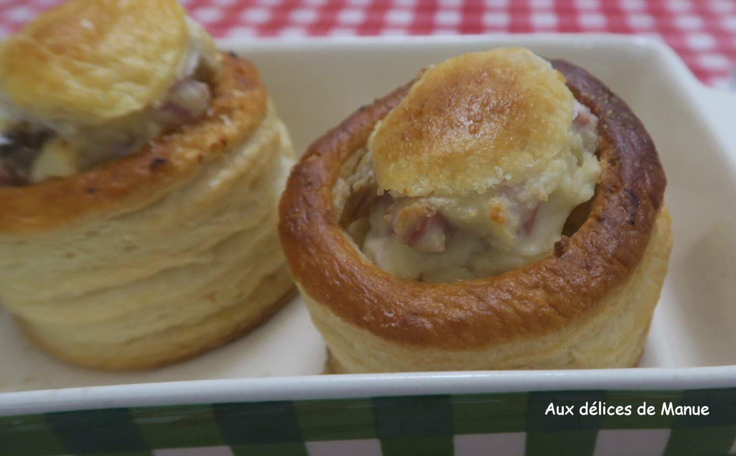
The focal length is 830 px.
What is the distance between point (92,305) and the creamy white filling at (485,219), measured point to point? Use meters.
About 0.099m
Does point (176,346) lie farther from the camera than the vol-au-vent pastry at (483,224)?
Yes
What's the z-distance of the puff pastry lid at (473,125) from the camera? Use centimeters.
About 17.4cm
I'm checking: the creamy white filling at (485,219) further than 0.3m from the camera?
No
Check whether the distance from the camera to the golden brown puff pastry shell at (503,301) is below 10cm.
No
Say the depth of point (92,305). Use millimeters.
About 203mm
